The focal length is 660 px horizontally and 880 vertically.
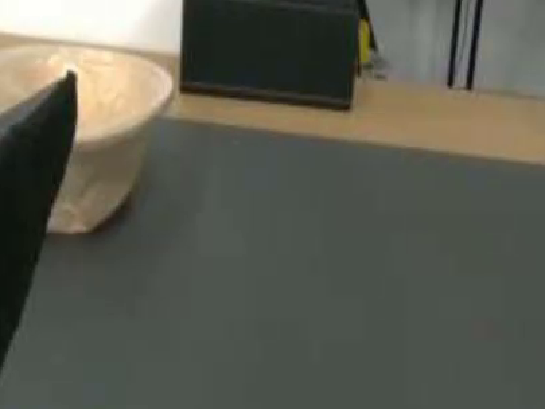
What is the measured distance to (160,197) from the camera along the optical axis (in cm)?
51.8

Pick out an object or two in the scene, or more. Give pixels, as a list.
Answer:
- bowl (111, 102)

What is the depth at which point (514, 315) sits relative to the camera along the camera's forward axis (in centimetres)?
42.7

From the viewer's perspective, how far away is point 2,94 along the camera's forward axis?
1.562 feet

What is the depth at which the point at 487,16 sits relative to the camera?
8.971 feet

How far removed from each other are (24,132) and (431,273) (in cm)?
38.8

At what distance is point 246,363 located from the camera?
0.368 meters

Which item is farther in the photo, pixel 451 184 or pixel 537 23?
pixel 537 23

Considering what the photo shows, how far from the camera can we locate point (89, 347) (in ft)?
1.200

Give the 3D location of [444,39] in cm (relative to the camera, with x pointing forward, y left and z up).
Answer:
(283.2, -75.7, 54.5)

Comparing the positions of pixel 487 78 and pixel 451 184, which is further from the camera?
pixel 487 78

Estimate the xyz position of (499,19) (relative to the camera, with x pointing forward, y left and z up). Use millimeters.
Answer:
(2732, -968, 592)

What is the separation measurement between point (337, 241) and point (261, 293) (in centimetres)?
8.7

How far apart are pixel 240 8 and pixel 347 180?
218 millimetres

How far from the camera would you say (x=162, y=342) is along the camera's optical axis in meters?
0.376

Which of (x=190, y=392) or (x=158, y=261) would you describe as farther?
(x=158, y=261)

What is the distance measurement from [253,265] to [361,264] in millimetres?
76

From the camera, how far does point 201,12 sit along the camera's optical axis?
70.5cm
